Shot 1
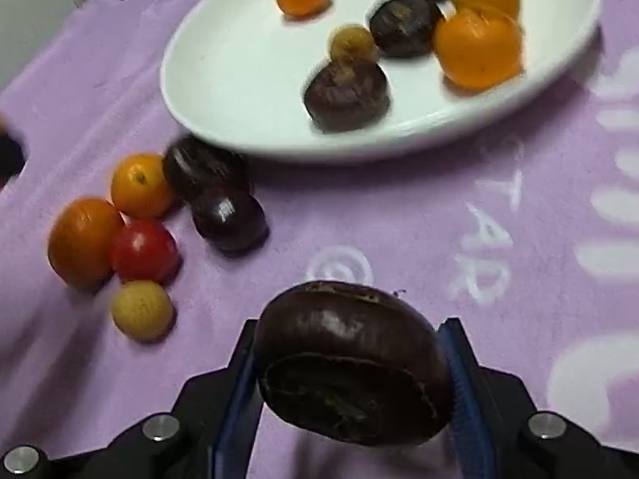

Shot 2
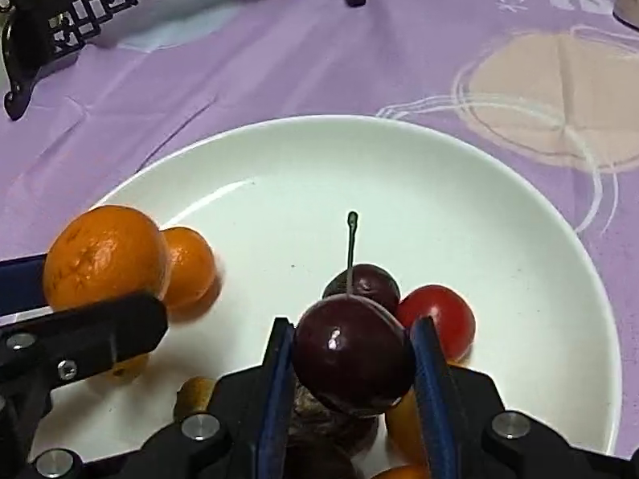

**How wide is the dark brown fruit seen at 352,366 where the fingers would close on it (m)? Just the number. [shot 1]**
0.038

